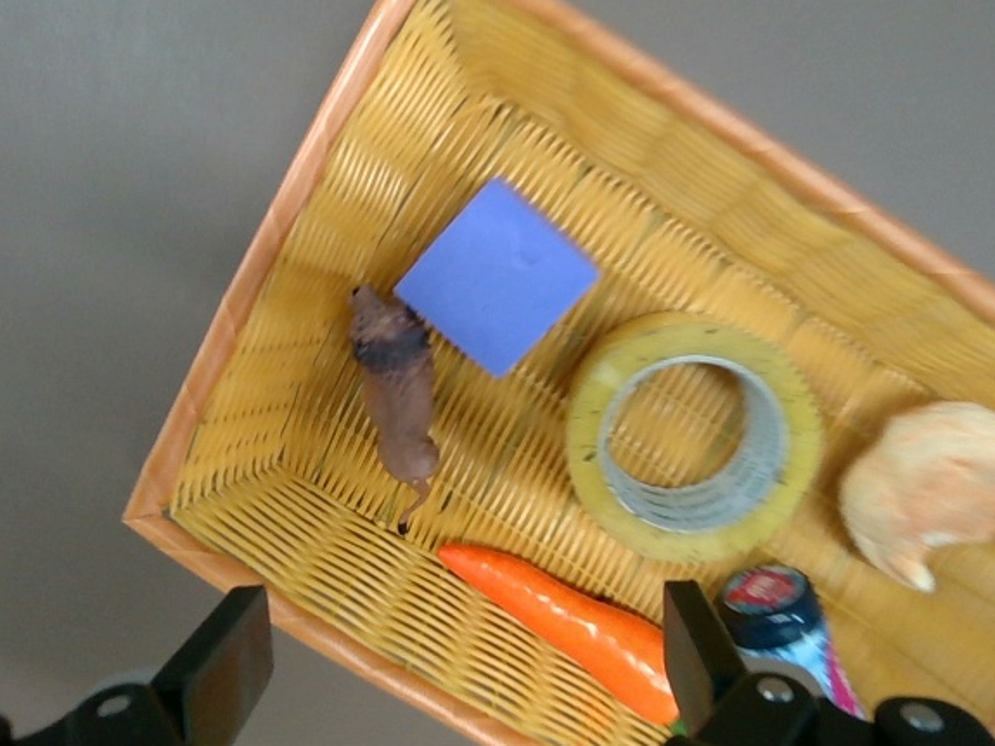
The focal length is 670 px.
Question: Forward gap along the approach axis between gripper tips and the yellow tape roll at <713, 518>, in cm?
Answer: 14 centimetres

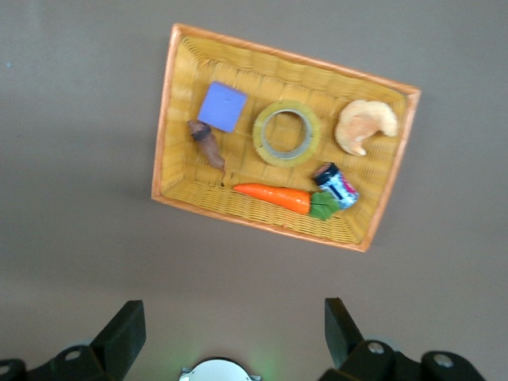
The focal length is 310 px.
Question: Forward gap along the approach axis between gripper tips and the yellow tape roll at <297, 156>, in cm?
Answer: 37 centimetres

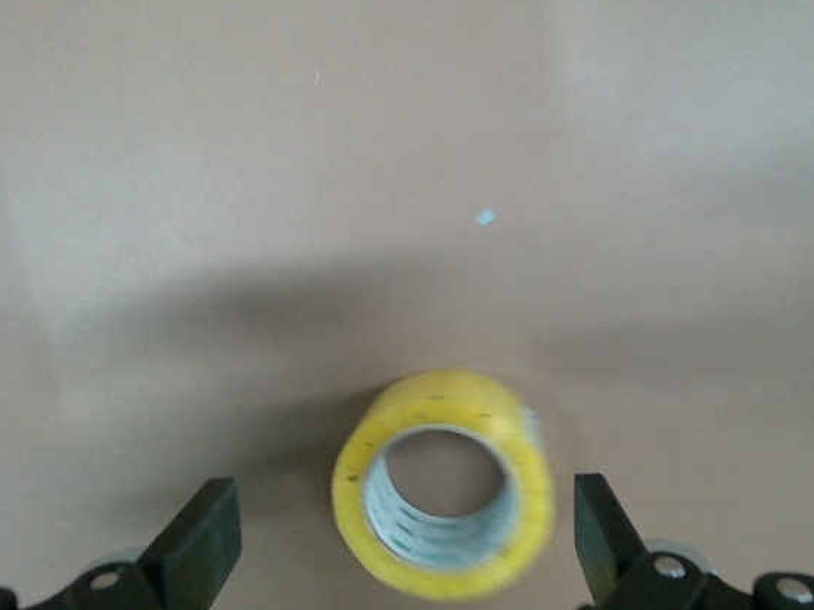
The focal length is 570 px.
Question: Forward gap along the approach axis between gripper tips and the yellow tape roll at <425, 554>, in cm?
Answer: 13 centimetres

